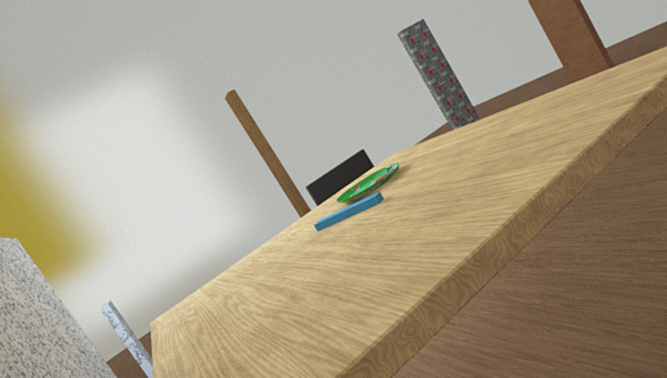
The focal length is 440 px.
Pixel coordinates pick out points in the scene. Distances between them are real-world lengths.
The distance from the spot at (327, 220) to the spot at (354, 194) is 6.8 in.
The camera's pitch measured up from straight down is 84 deg.
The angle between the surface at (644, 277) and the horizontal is 0 deg.
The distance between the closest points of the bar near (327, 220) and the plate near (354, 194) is 3.0 in.
